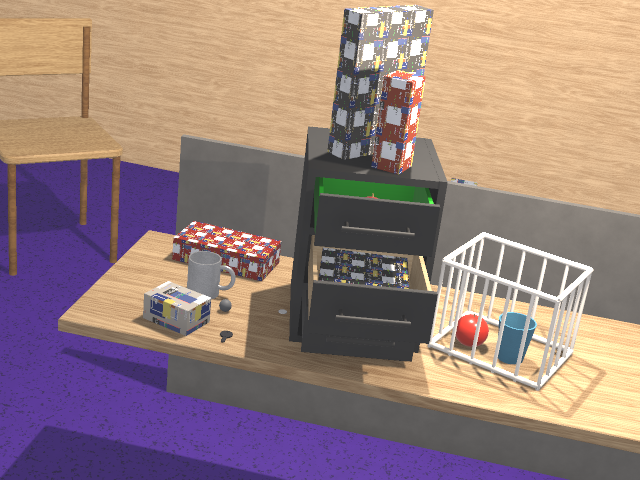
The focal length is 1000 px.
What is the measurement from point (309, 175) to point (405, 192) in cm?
30.4

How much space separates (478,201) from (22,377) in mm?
1482

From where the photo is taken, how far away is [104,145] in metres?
3.676

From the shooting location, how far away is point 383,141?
78.30 inches

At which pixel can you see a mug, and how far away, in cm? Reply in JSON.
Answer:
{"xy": [207, 273], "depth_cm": 222.9}

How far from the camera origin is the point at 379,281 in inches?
77.72

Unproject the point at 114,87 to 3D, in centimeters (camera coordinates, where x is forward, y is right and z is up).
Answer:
(474.4, -97.6, 72.4)

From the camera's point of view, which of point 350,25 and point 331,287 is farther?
point 350,25

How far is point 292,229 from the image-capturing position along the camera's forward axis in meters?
2.766

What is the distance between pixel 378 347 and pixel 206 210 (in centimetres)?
91.7

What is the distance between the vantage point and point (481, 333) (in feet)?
7.078

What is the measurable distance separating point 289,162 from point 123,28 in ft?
7.332

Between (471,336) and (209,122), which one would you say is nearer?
(471,336)

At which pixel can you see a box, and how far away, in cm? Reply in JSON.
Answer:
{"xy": [366, 67], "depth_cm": 198.6}

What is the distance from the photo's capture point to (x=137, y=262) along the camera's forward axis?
2.394 m

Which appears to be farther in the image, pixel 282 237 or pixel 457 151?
pixel 457 151

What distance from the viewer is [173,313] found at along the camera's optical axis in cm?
209.6

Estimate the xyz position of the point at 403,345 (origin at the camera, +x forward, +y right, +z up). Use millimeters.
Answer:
(2053, 172, -217)

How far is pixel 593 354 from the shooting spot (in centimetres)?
222.4
